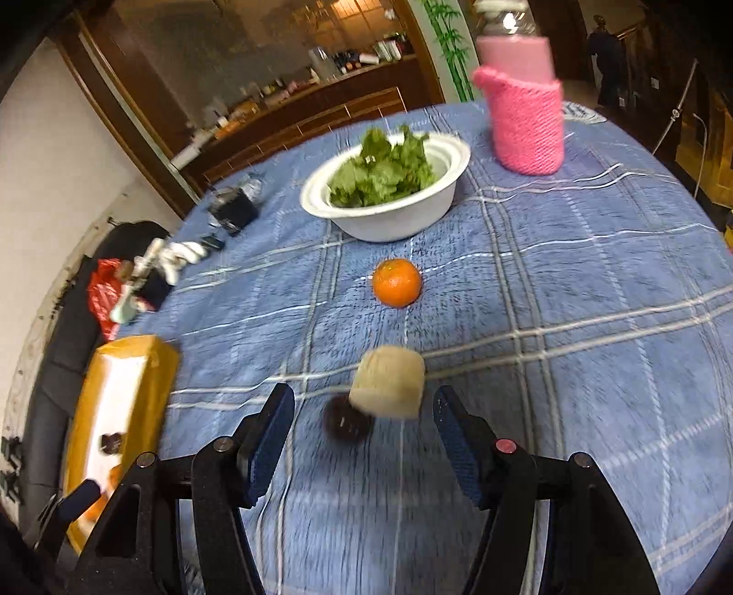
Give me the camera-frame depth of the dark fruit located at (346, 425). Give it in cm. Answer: I'd estimate 14.2 centimeters.
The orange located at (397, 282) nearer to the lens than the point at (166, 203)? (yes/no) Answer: Yes.
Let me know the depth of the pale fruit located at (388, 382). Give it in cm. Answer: Roughly 13.5 centimeters from the viewpoint.
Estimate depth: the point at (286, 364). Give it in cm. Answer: 19.9 centimeters, roughly.
